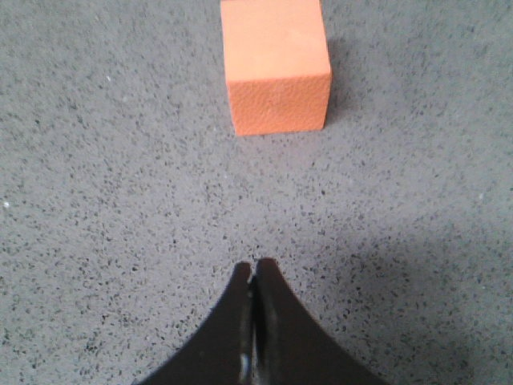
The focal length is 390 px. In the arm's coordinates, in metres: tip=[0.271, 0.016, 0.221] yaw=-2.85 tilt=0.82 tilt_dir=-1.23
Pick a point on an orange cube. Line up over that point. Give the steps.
Orange cube: at (276, 59)
Spot straight below the gripper: (275, 332)
Gap right in the image ≈ 0.009 m
Gap up in the image ≈ 0.135 m
Image right, in the arm's axes = (cos(yaw), sin(yaw)) = (cos(-2.85), sin(-2.85)) = (-0.958, -0.287)
Image up, in the arm's axes = (-sin(yaw), cos(yaw)) = (0.287, -0.958)
Move = gap right × image right + gap up × image up = 0.009 × (-0.958, -0.287) + 0.135 × (0.287, -0.958) = (0.030, -0.132) m
Target = tip + move = (0.271, 0.016) + (0.030, -0.132) = (0.301, -0.116) m
Distance to move = √(0.030² + (-0.132)²) = 0.135 m
Lined up to begin with (within 0.02 m)? 0.135 ≥ 0.02, so no
